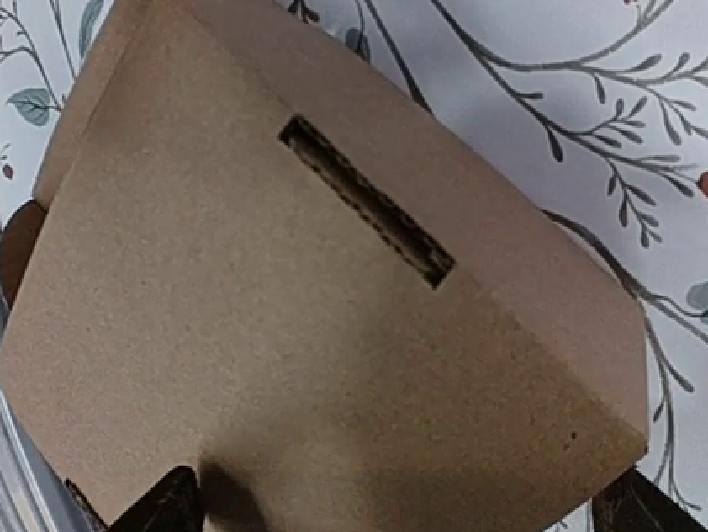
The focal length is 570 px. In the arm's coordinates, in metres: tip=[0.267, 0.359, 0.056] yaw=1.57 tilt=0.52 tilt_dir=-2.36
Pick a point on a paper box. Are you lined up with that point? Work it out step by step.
Paper box: at (285, 293)
Going straight down, the gripper lands at: (397, 498)
Error right in the picture ≈ -0.012 m
Error up in the picture ≈ 0.040 m
Picture right, in the arm's axes = (cos(yaw), sin(yaw)) = (cos(1.57), sin(1.57)) = (0.001, 1.000)
Picture up, in the arm's axes = (-sin(yaw), cos(yaw)) = (-1.000, 0.001)
Move = error right · picture right + error up · picture up = -0.012 · (0.001, 1.000) + 0.040 · (-1.000, 0.001) = (-0.040, -0.012) m
Target = tip + move = (0.267, 0.359) + (-0.040, -0.012) = (0.227, 0.347) m
Length of the move = √((-0.040)² + (-0.012)²) = 0.042 m
Lined up (within 0.02 m)? 0.042 ≥ 0.02, so no
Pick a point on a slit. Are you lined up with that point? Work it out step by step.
Slit: at (300, 137)
Going straight down, the gripper lands at: (397, 498)
Error right in the picture ≈ -0.007 m
Error up in the picture ≈ 0.063 m
Picture right, in the arm's axes = (cos(yaw), sin(yaw)) = (cos(1.57), sin(1.57)) = (0.001, 1.000)
Picture up, in the arm's axes = (-sin(yaw), cos(yaw)) = (-1.000, 0.001)
Move = error right · picture right + error up · picture up = -0.007 · (0.001, 1.000) + 0.063 · (-1.000, 0.001) = (-0.063, -0.007) m
Target = tip + move = (0.267, 0.359) + (-0.063, -0.007) = (0.204, 0.352) m
Length of the move = √((-0.063)² + (-0.007)²) = 0.063 m
Lined up (within 0.02 m)? 0.063 ≥ 0.02, so no
